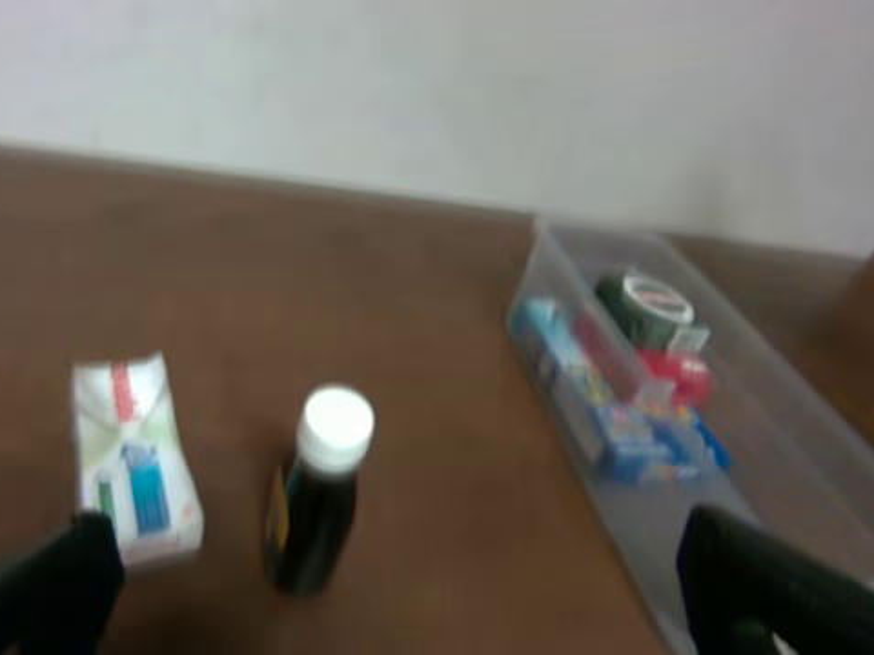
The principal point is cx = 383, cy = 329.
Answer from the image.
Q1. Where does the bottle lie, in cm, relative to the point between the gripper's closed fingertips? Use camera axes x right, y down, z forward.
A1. -2.8, 3.3, 15.0

